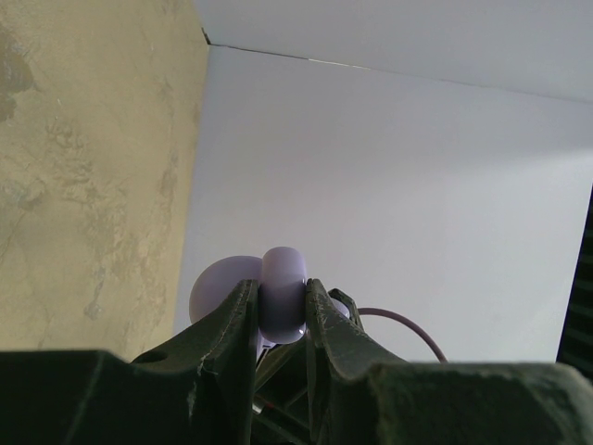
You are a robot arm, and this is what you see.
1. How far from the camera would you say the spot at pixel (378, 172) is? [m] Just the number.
0.801
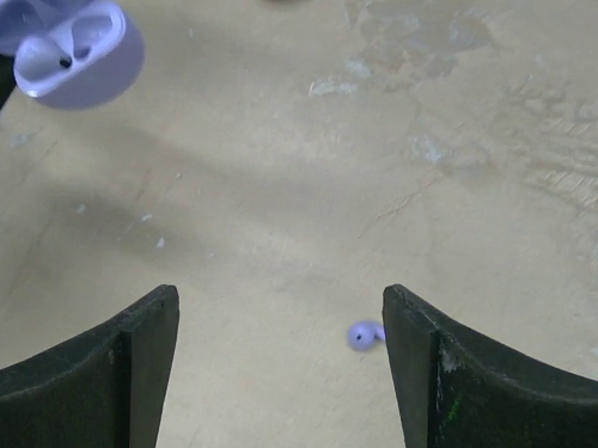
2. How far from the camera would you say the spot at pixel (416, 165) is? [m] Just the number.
0.289
